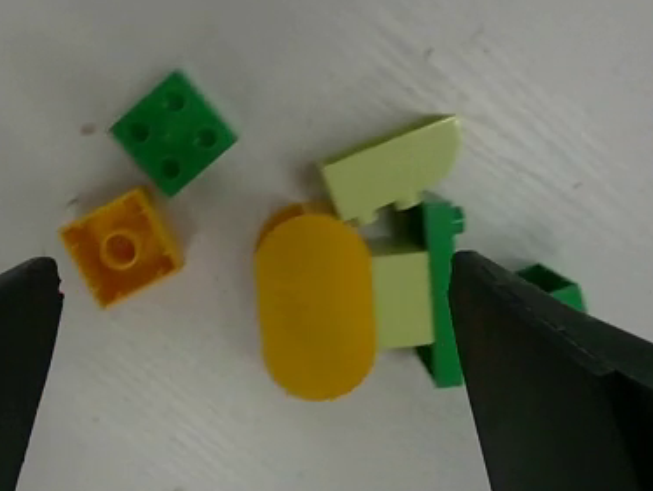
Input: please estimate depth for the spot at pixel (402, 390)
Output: Depth: 27.4 cm.
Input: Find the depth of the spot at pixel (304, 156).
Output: It's about 25.2 cm away.
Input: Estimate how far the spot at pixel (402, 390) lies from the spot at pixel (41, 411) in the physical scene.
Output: The distance is about 13.8 cm.
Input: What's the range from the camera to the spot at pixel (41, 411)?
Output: It's 26.1 cm away.
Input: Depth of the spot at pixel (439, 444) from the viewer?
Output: Approximately 28.0 cm.
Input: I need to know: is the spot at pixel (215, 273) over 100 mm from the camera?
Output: Yes
